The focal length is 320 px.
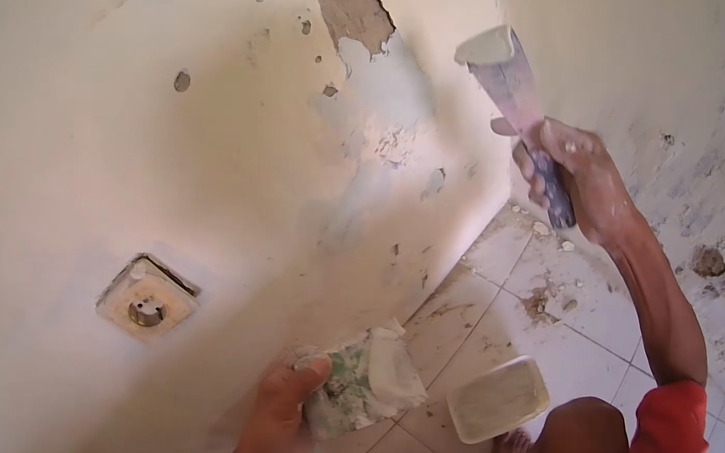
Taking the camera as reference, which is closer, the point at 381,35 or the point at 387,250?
the point at 381,35

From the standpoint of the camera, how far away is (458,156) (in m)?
0.53

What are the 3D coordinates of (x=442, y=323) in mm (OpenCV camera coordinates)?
(194, 235, 736)

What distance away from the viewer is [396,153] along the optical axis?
1.364ft

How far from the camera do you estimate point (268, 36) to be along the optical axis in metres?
0.23

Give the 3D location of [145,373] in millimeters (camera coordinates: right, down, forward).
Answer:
(-242, 170, 273)

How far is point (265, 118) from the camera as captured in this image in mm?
264

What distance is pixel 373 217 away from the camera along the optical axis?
1.482ft

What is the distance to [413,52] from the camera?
13.59 inches

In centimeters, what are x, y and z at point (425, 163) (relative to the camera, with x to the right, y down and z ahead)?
(9.6, -9.4, 47.1)

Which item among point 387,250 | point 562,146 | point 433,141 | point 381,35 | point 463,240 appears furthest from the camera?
point 463,240

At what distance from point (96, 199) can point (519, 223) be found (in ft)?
2.87

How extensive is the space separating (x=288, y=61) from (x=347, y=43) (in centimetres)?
7.3

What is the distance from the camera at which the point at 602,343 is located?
562 mm

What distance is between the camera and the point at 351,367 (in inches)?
10.12

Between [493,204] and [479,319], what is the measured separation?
29.7 centimetres

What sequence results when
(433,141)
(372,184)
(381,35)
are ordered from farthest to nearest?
(433,141), (372,184), (381,35)

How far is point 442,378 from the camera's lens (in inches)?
25.56

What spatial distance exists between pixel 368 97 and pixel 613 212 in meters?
0.28

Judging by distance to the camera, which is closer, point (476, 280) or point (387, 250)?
point (387, 250)

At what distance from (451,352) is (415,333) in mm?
108

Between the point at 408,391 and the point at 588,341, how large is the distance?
0.62 meters

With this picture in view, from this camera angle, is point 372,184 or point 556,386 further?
point 556,386
